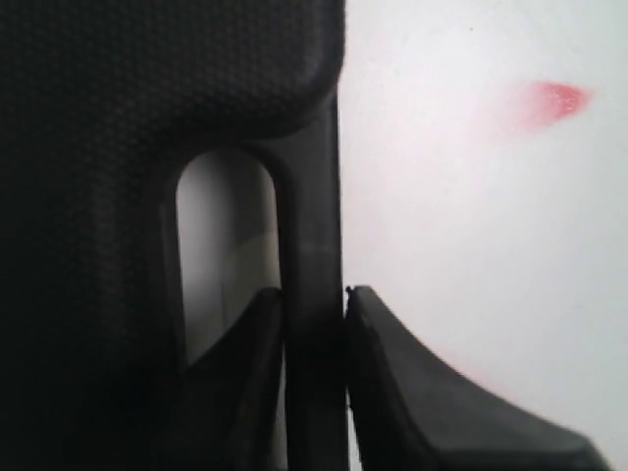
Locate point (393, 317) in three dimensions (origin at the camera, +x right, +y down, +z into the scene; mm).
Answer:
(17, 21, 99)

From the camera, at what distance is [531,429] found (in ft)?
0.201

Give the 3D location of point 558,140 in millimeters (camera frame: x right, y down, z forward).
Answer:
(76, -22, 150)

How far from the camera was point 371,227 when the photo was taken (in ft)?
0.471

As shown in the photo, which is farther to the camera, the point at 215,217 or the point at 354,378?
the point at 215,217

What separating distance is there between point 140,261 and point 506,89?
11.7cm

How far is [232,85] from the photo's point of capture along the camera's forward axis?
3.10 inches

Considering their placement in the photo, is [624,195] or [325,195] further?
[624,195]

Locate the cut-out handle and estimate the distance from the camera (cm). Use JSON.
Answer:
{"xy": [309, 217], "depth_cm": 9.8}

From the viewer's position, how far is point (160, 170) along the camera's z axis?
0.081 m

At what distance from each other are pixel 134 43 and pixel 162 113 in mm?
11

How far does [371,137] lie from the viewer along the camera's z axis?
140 mm

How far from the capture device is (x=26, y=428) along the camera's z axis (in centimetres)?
8.2

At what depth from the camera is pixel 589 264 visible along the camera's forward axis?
0.157 m

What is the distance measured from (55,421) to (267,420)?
38 mm

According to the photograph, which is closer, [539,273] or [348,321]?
[348,321]

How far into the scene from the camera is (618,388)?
16.5 centimetres
